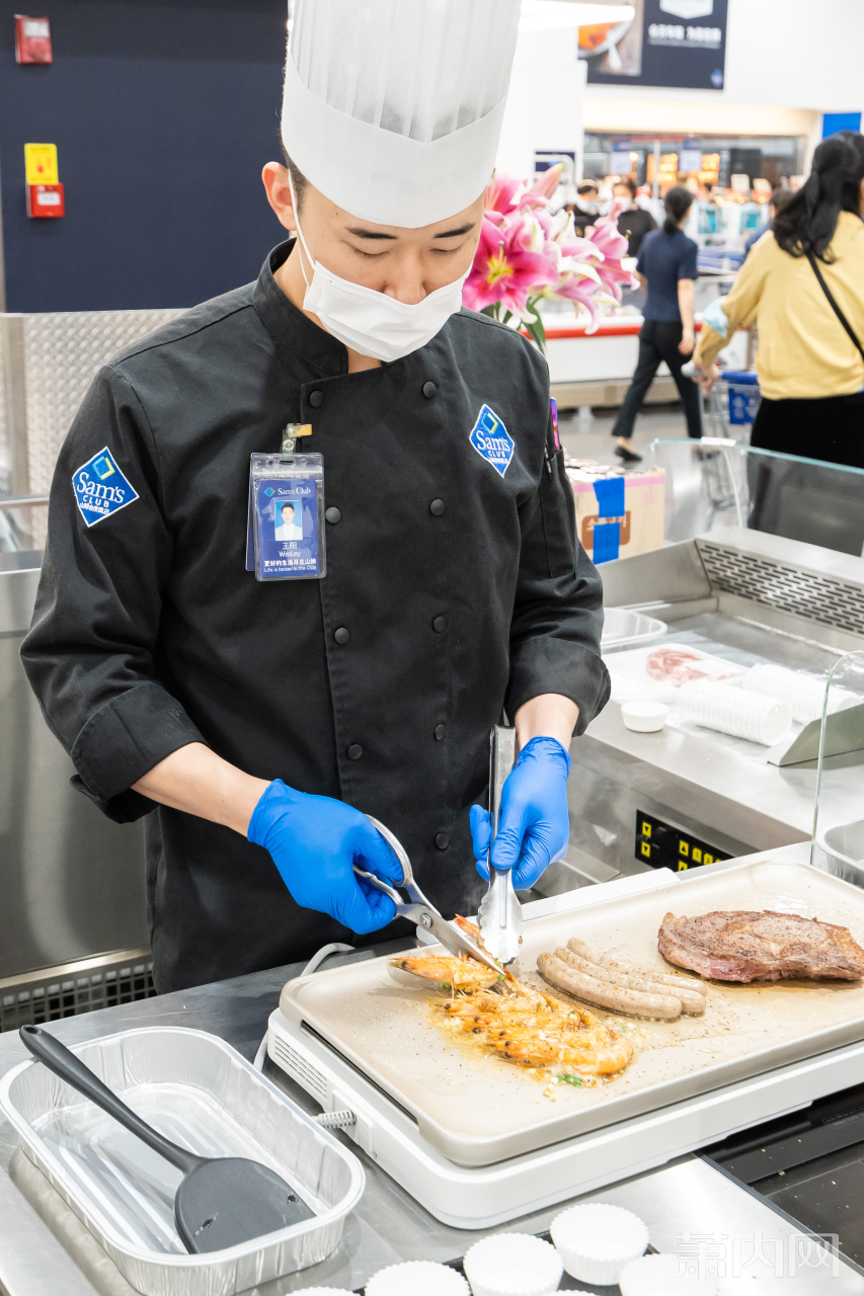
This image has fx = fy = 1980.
Operator: I need the width of the blue latex glove at pixel x=326, y=856. Give it in m.
Robot: ~0.10 m
Operator: Which is nearest the camera out of the metal tongs at pixel x=501, y=880 and the black spatula?
Robot: the black spatula
Operator: Distance of the blue latex glove at pixel x=326, y=856 from the lens in m?
Robot: ~1.79 m
Operator: So how far is the grilled shrimp at pixel x=541, y=1032 from the grilled sausage at pixel x=634, y=981 in m?
Robot: ~0.12 m
